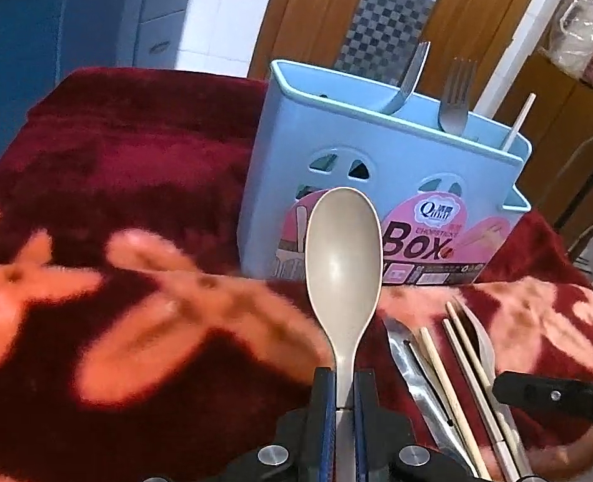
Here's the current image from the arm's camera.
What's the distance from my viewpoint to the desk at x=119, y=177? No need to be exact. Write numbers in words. two hundred fifty-nine millimetres
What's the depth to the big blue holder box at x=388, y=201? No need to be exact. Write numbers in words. two hundred one millimetres
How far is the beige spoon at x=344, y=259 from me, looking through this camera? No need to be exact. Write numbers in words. one hundred thirty-six millimetres
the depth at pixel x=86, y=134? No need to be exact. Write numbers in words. two hundred eighty-nine millimetres
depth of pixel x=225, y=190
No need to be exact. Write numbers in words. two hundred eighty millimetres
